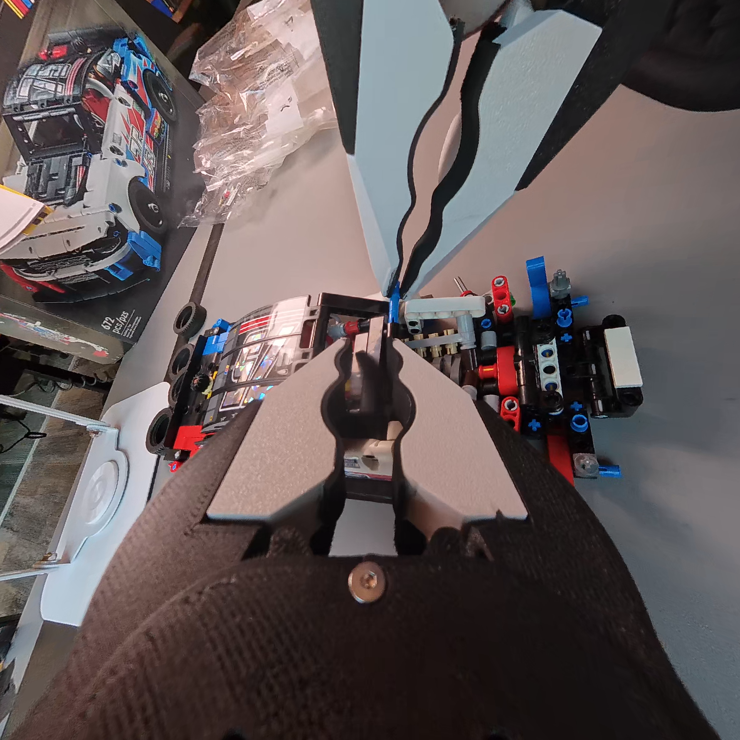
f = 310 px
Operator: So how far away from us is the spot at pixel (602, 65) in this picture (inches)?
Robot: It's about 3.4 inches away.
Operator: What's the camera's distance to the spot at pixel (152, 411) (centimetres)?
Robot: It's about 34.7 centimetres away.
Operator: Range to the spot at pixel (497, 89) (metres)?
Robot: Close to 0.090 metres.
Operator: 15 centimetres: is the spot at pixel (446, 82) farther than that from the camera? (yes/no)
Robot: no
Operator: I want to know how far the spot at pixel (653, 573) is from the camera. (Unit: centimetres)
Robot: Estimated at 11.3 centimetres.
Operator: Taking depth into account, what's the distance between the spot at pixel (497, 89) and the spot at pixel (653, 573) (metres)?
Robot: They're about 0.170 metres apart.
